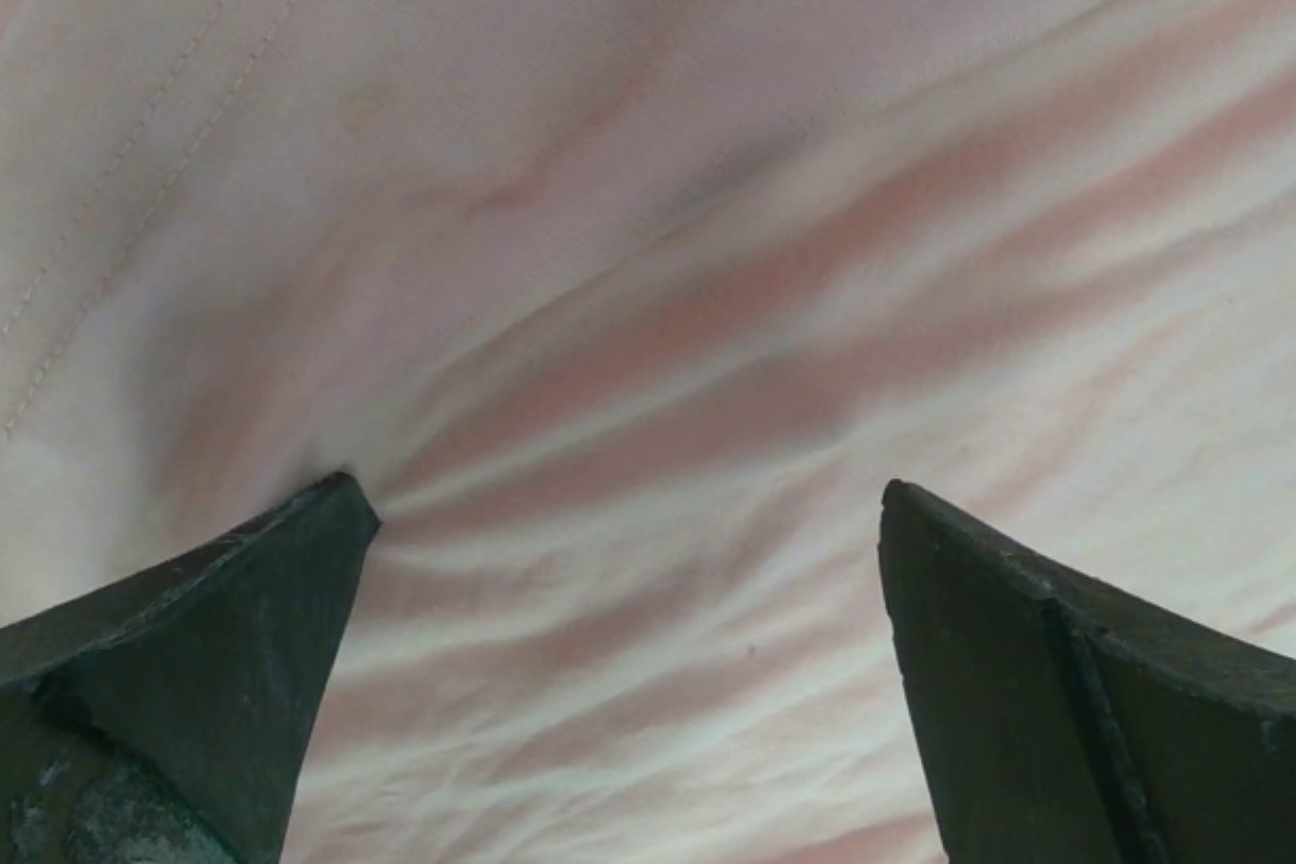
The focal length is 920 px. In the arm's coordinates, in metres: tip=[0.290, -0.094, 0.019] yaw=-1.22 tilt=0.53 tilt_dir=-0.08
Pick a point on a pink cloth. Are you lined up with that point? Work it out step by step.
Pink cloth: pixel (645, 205)
Going straight down, the gripper lands at: (594, 463)
Gap right in the picture: about 0.007 m
Gap up in the picture: about 0.045 m
Picture right, in the arm's axes = (cos(yaw), sin(yaw)) = (cos(-1.22), sin(-1.22)) = (0.344, -0.939)
Picture up, in the arm's axes = (-sin(yaw), cos(yaw)) = (0.939, 0.344)
Move = gap right * picture right + gap up * picture up = 0.007 * (0.344, -0.939) + 0.045 * (0.939, 0.344) = (0.045, 0.009) m
Target = tip + move = (0.290, -0.094) + (0.045, 0.009) = (0.335, -0.085) m
Length of the move = sqrt(0.045^2 + 0.009^2) = 0.046 m
Lined up (within 0.02 m)? 0.046 >= 0.02, so no
